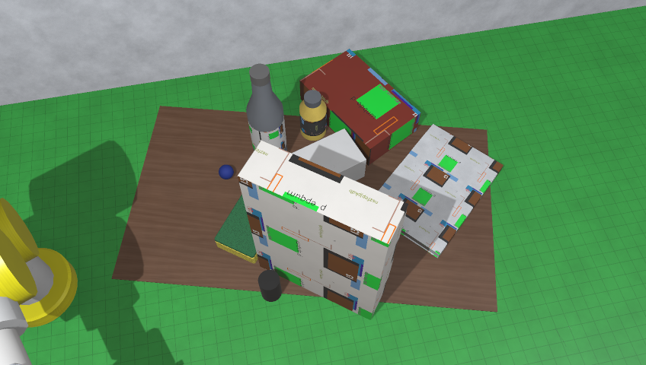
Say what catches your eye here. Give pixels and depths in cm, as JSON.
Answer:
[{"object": "book", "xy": [439, 187], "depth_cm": 102.6}, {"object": "cylinder", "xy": [270, 285], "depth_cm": 89.6}]

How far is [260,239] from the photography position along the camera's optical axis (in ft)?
2.820

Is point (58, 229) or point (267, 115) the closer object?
point (267, 115)

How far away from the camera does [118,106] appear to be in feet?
3.716

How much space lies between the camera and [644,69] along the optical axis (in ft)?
3.868

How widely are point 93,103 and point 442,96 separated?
67.4cm

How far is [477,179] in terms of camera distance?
3.394 ft

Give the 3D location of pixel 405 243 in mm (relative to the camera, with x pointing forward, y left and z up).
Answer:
(991, -139, -103)

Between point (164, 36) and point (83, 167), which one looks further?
point (164, 36)

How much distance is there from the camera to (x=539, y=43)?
1213 mm

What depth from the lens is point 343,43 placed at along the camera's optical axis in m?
1.429

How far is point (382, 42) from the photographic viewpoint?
1452 mm

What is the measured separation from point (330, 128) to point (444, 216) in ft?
0.884

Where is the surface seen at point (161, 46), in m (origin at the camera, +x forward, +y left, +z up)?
(1.318, 0.360, 0.304)

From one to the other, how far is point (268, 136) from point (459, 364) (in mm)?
469

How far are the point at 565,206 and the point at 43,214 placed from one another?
2.974 ft

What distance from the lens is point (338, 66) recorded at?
1.107m

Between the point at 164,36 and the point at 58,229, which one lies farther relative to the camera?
the point at 164,36
